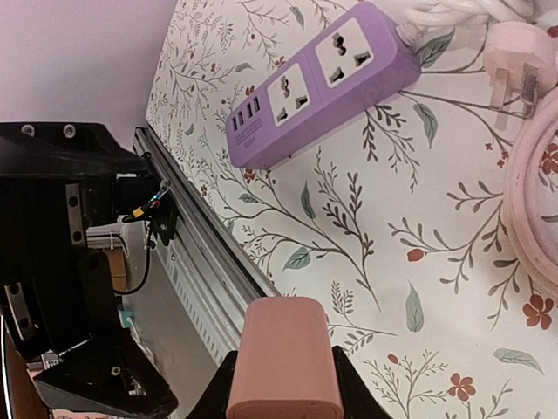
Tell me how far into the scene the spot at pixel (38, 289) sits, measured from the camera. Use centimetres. Roughly 10.9 centimetres.
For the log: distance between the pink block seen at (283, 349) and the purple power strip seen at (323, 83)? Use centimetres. Roughly 14.7 centimetres.
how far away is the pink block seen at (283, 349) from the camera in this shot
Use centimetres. Roughly 7.0 centimetres.
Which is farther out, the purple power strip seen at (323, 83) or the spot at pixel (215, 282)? The spot at pixel (215, 282).
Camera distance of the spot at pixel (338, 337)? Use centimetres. Roughly 19.9 centimetres.
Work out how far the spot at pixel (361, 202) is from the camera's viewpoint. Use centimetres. Roughly 18.5 centimetres.
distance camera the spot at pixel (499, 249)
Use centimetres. Roughly 12.0 centimetres.
